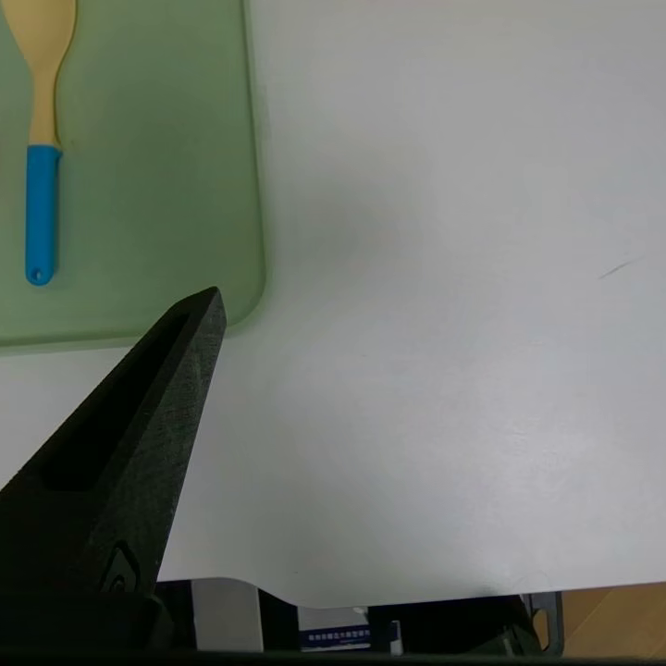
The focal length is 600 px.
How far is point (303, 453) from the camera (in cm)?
35.4
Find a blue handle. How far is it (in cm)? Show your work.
Pixel: (43, 154)
Edge pixels: (39, 285), (44, 145)
Span in pixels = sqrt((44 - 39)^2 + (285 - 145)^2) = 140 px
Physical span: about 7.7 cm
Distance from the camera = focal length * physical span / span in pixels = 600 * 7.7 / 140 = 33.0 cm
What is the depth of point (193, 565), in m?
0.36
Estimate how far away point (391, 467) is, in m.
0.35
